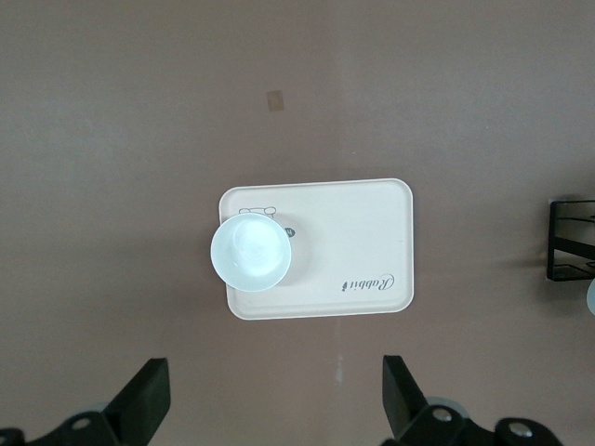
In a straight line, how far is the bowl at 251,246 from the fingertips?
413 mm from the fingertips.
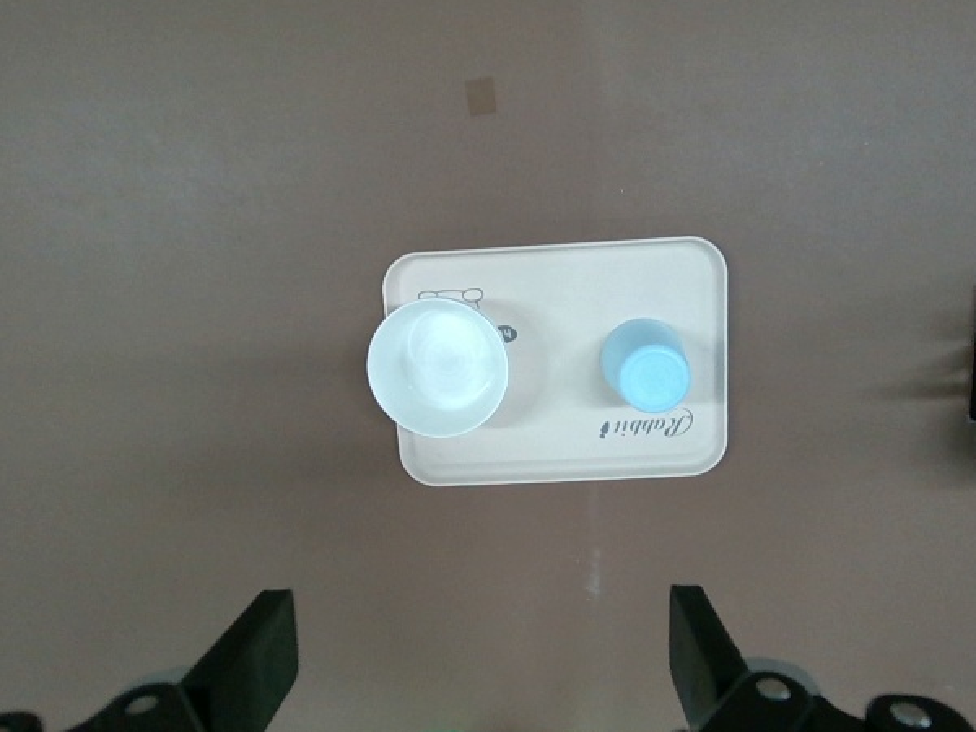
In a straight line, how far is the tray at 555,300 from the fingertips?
423 mm from the fingertips.
